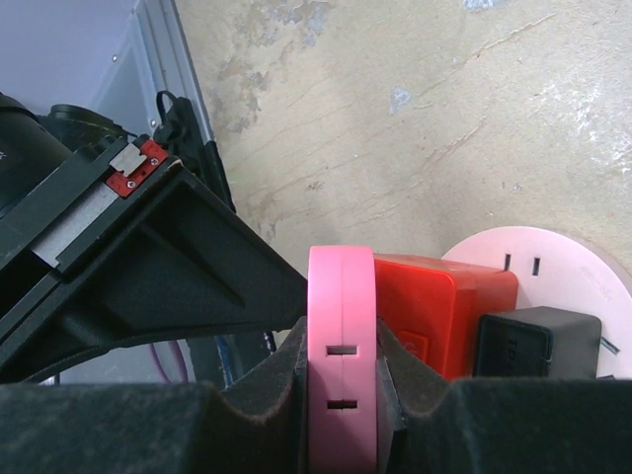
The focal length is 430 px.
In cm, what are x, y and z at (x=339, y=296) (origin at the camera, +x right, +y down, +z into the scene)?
(0.6, 1.4, 10.3)

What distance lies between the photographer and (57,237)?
0.441 ft

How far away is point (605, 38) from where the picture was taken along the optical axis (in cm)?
18.7

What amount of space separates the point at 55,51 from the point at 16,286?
1.862ft

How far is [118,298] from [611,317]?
193 millimetres

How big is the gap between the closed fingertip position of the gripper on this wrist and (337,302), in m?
0.047

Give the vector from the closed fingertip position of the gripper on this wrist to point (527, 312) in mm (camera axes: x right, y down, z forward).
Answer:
(79, 3, 25)

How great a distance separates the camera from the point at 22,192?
0.458ft

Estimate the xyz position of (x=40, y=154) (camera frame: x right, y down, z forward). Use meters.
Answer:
(-0.091, -0.027, 0.149)

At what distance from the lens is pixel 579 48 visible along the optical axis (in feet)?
0.640

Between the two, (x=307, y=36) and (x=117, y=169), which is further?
(x=307, y=36)

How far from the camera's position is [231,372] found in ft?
1.212

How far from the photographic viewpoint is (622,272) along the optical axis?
0.174m

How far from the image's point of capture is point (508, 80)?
0.219 metres

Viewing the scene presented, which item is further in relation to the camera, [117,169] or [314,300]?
[117,169]

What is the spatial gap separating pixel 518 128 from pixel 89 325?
209 mm

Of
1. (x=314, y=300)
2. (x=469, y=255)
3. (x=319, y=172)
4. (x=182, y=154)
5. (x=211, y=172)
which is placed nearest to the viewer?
(x=314, y=300)

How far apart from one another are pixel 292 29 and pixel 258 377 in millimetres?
327

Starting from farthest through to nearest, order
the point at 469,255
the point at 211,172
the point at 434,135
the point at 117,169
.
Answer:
1. the point at 211,172
2. the point at 434,135
3. the point at 469,255
4. the point at 117,169

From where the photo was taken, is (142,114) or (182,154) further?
(142,114)

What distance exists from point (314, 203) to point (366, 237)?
5.6cm

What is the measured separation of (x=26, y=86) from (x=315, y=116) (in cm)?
50.0

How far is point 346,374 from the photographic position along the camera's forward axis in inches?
3.84

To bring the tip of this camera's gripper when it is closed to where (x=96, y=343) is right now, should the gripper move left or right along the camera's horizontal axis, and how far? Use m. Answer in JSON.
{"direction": "left", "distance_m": 0.081}

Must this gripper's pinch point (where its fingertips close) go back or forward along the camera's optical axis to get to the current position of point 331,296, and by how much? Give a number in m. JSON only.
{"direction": "back", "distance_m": 0.044}

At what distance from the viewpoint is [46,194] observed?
0.133 meters

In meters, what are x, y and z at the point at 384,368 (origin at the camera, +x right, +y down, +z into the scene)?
(0.015, 0.028, 0.089)
